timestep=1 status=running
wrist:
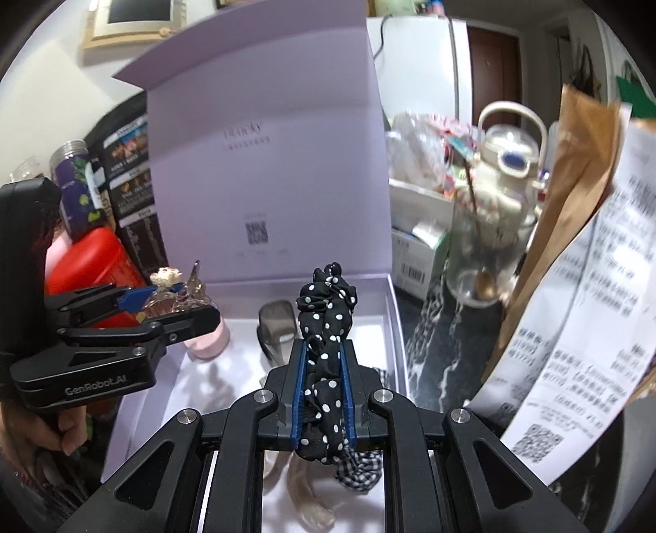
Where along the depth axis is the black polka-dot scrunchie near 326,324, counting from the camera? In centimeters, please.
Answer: 11.8 cm
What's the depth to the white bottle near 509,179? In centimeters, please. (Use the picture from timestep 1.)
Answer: 20.8 cm
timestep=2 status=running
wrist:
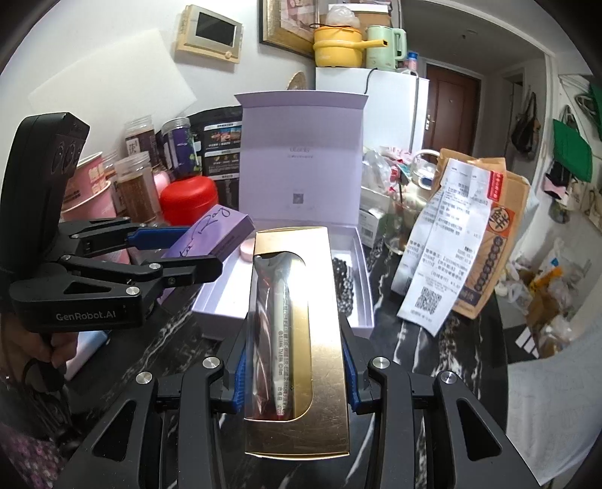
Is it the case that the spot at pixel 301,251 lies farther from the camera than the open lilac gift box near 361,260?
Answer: No
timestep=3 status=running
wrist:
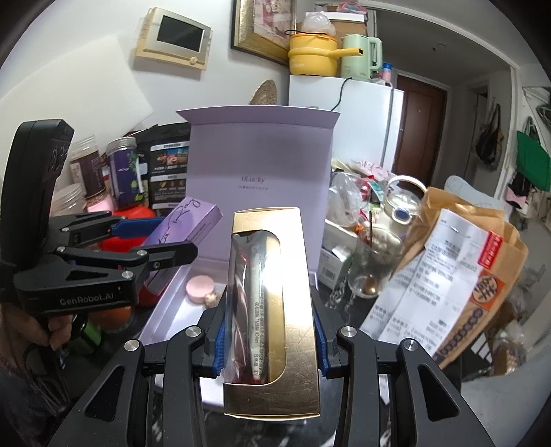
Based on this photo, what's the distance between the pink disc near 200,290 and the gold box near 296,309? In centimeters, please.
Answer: 28.0 cm
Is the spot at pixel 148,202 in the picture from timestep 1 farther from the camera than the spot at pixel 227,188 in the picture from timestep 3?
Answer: No
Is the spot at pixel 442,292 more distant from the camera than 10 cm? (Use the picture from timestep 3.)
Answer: Yes
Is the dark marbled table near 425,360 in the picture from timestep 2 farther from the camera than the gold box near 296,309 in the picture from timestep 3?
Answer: Yes
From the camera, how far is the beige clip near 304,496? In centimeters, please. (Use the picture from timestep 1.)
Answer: 11.0 cm
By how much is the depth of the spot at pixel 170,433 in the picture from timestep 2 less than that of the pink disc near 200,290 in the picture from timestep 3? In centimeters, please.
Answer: 14.9 cm
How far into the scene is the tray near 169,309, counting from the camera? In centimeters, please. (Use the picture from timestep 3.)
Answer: 28.4 cm
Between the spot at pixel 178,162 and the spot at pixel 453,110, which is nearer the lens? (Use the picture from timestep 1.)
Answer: The spot at pixel 178,162
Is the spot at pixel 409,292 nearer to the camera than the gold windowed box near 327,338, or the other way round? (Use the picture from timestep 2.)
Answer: The gold windowed box near 327,338
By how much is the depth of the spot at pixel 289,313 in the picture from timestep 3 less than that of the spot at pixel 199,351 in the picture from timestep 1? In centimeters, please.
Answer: 13.8 cm
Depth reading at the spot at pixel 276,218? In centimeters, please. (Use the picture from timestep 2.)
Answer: 42.1 cm
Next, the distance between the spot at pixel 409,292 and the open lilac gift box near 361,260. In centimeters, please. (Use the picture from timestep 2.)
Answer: 9.1 cm
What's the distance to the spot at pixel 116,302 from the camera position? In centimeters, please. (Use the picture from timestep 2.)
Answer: 7.7 cm
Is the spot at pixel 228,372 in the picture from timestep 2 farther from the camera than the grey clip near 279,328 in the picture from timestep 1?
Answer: No
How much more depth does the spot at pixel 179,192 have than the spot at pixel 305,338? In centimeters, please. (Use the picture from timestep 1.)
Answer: 8.3 cm
